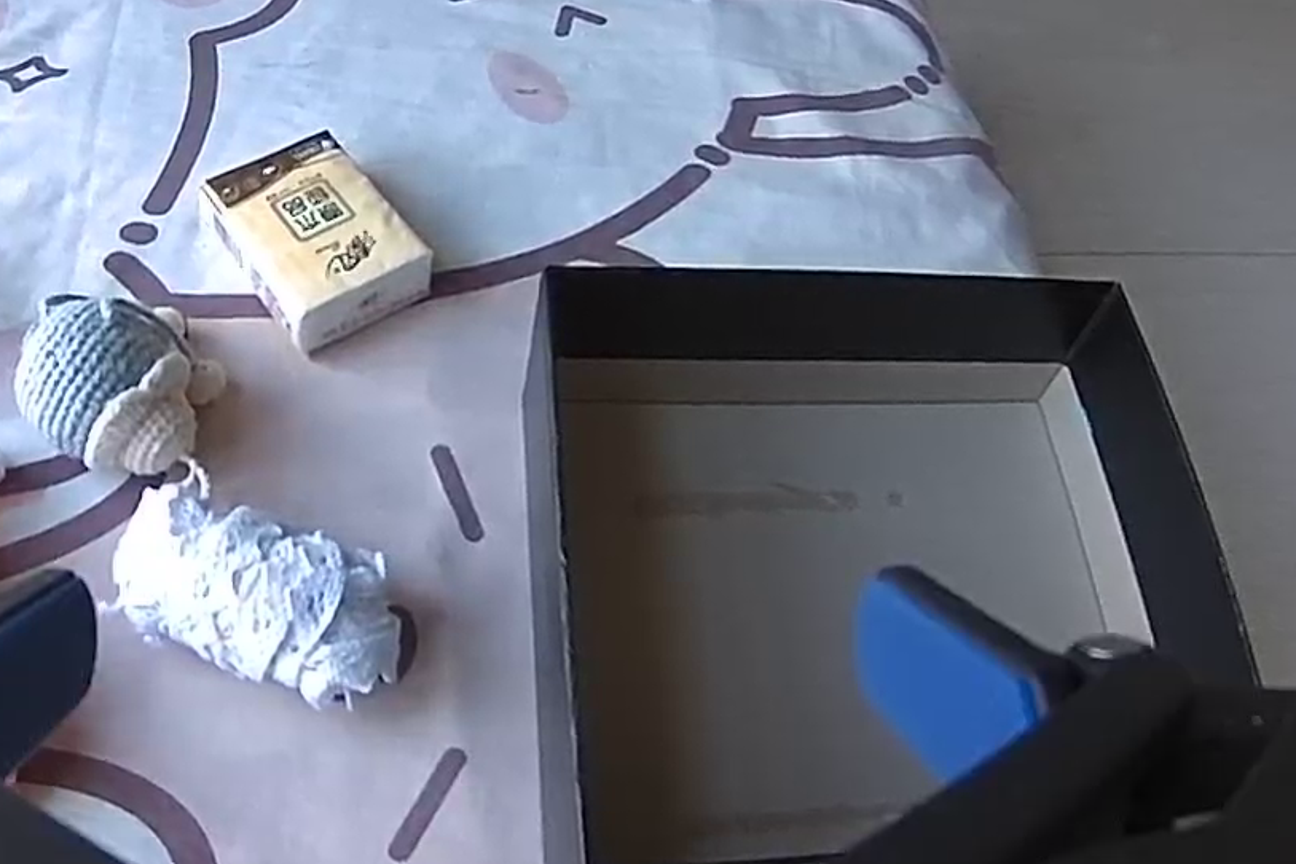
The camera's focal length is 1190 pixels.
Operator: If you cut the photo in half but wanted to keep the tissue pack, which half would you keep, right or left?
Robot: left
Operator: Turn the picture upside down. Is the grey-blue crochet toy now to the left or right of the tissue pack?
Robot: right
